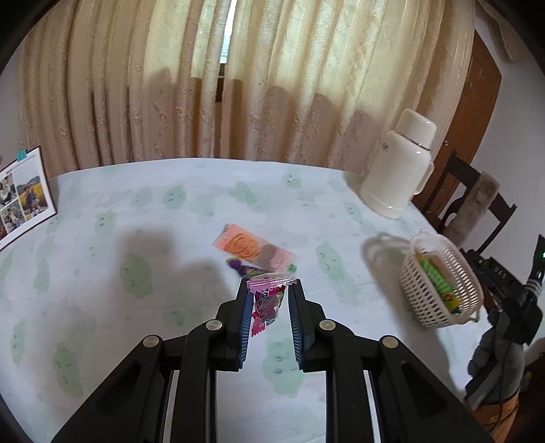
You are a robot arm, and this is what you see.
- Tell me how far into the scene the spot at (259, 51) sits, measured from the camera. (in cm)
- The spot at (259, 51) sits 50.1 cm from the camera.
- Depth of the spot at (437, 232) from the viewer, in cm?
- The spot at (437, 232) has a depth from the camera of 75.9 cm.
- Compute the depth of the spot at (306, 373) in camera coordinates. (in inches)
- In this image, the depth of the spot at (306, 373) is roughly 7.3 in.
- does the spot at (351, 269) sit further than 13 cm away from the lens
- yep
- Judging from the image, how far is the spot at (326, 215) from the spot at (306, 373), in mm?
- Going straight from the spot at (326, 215) to the spot at (306, 373) covers 278 mm.
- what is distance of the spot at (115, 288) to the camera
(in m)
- In this image, the depth of the spot at (115, 288) is roughly 0.201 m.
